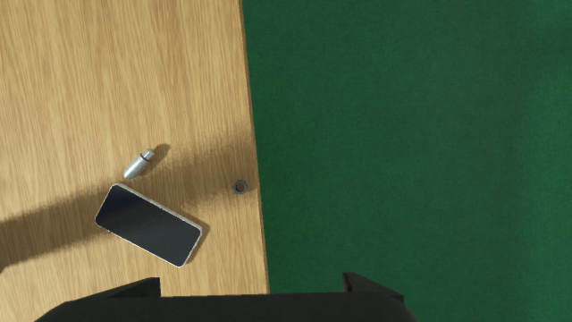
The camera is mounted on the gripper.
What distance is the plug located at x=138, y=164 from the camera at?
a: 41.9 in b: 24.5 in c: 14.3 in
c: 14.3 in
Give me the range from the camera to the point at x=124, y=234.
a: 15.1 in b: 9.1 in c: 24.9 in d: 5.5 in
a: 15.1 in
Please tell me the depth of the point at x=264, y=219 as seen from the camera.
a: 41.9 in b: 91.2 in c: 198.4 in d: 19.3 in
a: 41.9 in
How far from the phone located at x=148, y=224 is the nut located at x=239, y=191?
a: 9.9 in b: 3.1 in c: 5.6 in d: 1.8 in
c: 5.6 in
